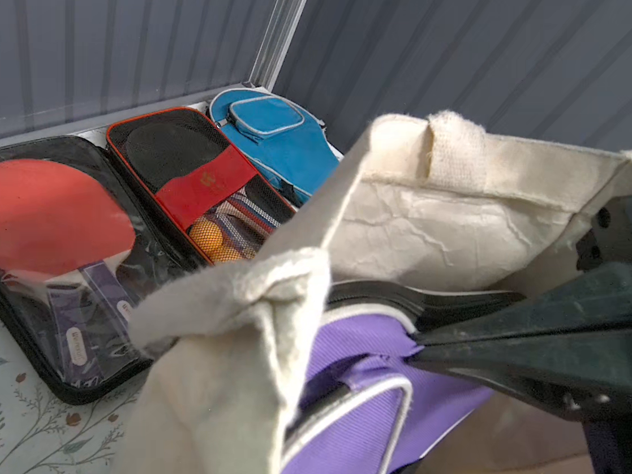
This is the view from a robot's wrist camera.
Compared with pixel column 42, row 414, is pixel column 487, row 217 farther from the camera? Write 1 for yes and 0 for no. 0
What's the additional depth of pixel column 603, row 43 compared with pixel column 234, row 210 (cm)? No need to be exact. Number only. 12
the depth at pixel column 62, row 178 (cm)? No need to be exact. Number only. 37
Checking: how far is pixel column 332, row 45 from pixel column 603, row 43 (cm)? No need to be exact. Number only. 38
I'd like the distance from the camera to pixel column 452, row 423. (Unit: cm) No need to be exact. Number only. 21
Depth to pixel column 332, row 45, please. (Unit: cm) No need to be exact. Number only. 75
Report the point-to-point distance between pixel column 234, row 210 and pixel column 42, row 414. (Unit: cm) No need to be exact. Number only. 29
